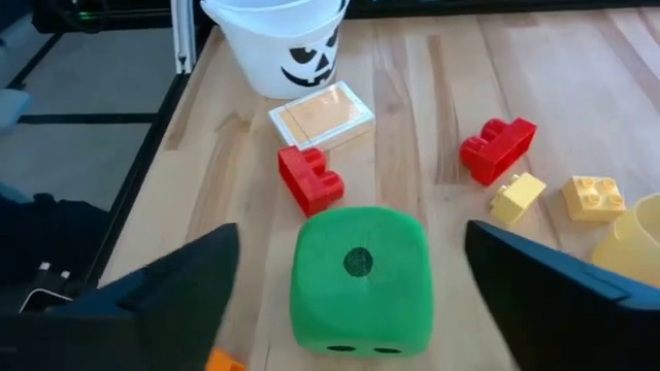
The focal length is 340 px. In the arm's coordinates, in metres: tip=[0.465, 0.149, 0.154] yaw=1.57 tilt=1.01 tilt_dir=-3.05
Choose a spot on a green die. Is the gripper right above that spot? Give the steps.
Green die: pixel (361, 279)
Spot straight below the gripper: (370, 313)
Gap right in the picture: about -0.003 m
Gap up in the picture: about 0.019 m
Picture right, in the arm's axes = (cos(yaw), sin(yaw)) = (cos(1.57), sin(1.57)) = (0.001, 1.000)
Picture up, in the arm's axes = (-sin(yaw), cos(yaw)) = (-1.000, 0.001)
Move = gap right * picture right + gap up * picture up = -0.003 * (0.001, 1.000) + 0.019 * (-1.000, 0.001) = (-0.019, -0.003) m
Goal = tip + move = (0.465, 0.149) + (-0.019, -0.003) = (0.446, 0.146) m
Length of the move = sqrt((-0.019)^2 + (-0.003)^2) = 0.019 m
Lined up (within 0.02 m)? 0.019 < 0.02, so yes
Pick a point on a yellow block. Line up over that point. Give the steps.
Yellow block: pixel (592, 196)
Spot straight below the gripper: (370, 313)
Gap right in the picture: about 0.182 m
Gap up in the picture: about 0.101 m
Picture right, in the arm's axes = (cos(yaw), sin(yaw)) = (cos(1.57), sin(1.57)) = (0.001, 1.000)
Picture up, in the arm's axes = (-sin(yaw), cos(yaw)) = (-1.000, 0.001)
Move = gap right * picture right + gap up * picture up = 0.182 * (0.001, 1.000) + 0.101 * (-1.000, 0.001) = (-0.101, 0.182) m
Goal = tip + move = (0.465, 0.149) + (-0.101, 0.182) = (0.364, 0.331) m
Length of the move = sqrt((-0.101)^2 + 0.182^2) = 0.208 m
Lined up to begin with (within 0.02 m)? 0.208 >= 0.02, so no
